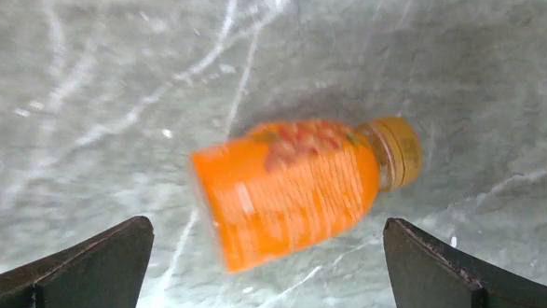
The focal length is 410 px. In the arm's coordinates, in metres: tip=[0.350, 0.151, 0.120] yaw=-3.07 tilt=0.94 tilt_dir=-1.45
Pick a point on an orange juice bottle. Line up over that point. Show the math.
Orange juice bottle: at (291, 181)
Where the gripper would land: (274, 222)
Error right in the image ≈ 0.006 m
Error up in the image ≈ 0.019 m
Image right, in the arm's axes = (cos(yaw), sin(yaw)) = (cos(-3.07), sin(-3.07)) = (-0.997, -0.072)
Image up, in the arm's axes = (-sin(yaw), cos(yaw)) = (0.072, -0.997)
Move = error right · image right + error up · image up = 0.006 · (-0.997, -0.072) + 0.019 · (0.072, -0.997) = (-0.005, -0.019) m
New position = tip + move = (0.350, 0.151) + (-0.005, -0.019) = (0.345, 0.132) m
Distance to move = √((-0.005)² + (-0.019)²) = 0.01965 m
Lined up already (within 0.02 m)? 0.01965 < 0.02, so yes
